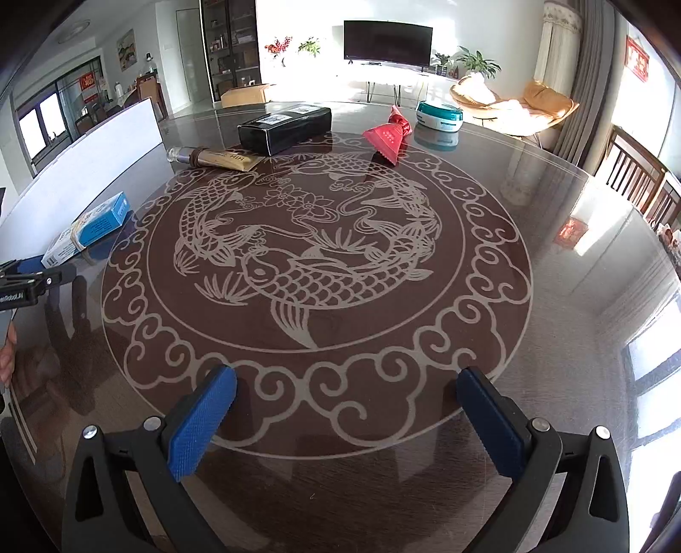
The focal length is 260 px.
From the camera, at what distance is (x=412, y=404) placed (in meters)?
0.109

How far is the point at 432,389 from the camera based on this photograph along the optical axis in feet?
0.370

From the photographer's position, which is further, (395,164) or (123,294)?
(395,164)

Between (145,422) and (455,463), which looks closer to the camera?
(145,422)

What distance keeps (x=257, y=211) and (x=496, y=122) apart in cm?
173.1

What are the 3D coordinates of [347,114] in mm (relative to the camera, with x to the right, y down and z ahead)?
(4, -285, 352)

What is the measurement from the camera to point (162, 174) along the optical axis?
10.01 inches

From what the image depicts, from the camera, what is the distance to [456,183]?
22.1cm

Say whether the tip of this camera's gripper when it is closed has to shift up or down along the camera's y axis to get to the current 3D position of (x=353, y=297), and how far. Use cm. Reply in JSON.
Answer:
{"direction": "up", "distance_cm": 3.3}

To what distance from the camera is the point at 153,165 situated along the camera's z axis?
0.283 m

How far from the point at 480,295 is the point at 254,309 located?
133 mm

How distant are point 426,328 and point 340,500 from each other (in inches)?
3.71

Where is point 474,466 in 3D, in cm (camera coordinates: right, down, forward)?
(5.9, 8.0, 8.9)

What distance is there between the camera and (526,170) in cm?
26.6

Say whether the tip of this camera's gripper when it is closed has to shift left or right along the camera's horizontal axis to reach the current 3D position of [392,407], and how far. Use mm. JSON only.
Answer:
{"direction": "right", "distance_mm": 20}

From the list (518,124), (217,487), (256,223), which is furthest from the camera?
(518,124)

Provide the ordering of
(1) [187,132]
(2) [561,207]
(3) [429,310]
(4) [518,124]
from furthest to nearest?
(4) [518,124] → (1) [187,132] → (2) [561,207] → (3) [429,310]

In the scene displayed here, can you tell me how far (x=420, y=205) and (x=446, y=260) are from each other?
6.0cm

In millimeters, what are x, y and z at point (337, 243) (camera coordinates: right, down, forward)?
(-5, -32, 169)

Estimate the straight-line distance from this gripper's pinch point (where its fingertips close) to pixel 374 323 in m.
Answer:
0.025

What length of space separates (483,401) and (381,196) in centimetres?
16.9

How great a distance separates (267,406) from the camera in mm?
108

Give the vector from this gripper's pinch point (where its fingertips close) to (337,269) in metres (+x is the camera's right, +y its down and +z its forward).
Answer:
(-0.006, -0.050, 0.026)

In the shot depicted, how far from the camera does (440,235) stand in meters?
0.175

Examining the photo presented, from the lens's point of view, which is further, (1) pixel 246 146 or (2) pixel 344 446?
(1) pixel 246 146

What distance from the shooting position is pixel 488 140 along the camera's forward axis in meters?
0.320

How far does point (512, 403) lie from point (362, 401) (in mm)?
65
